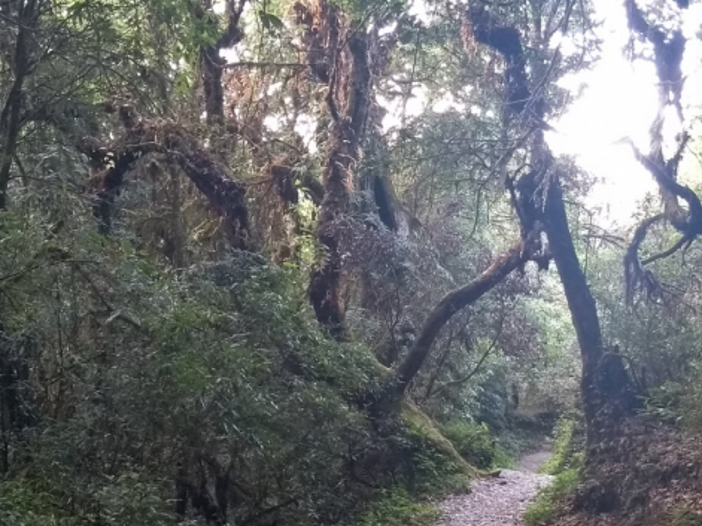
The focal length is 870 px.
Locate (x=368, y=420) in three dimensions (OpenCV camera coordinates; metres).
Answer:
(0.33, 2.85, 15.70)

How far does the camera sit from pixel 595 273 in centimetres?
1998

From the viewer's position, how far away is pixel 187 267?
11.4 meters

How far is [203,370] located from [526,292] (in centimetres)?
1242

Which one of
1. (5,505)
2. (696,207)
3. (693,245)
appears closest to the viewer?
(5,505)

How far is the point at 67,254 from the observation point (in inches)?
262

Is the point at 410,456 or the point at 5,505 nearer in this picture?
the point at 5,505

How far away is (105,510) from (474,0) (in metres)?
9.73

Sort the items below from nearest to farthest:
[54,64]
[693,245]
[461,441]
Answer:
[54,64] → [693,245] → [461,441]

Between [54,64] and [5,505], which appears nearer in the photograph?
[5,505]

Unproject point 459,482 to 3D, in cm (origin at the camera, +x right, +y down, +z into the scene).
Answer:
(221, 445, 1747)

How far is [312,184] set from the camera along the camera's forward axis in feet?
57.2

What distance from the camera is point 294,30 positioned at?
1755 cm

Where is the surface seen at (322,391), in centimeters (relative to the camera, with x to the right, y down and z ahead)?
(-36, 168, 1146)

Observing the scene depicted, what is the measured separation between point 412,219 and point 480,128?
11.9ft

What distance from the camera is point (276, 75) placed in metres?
16.9

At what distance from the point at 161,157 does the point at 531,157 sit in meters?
6.52

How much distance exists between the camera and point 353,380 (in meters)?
13.3

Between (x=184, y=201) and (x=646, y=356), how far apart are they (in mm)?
9340

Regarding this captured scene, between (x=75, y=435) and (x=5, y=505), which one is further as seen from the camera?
(x=75, y=435)

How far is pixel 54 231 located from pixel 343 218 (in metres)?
9.72

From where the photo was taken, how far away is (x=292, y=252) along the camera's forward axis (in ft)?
54.9

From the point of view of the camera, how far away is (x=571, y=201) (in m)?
17.0
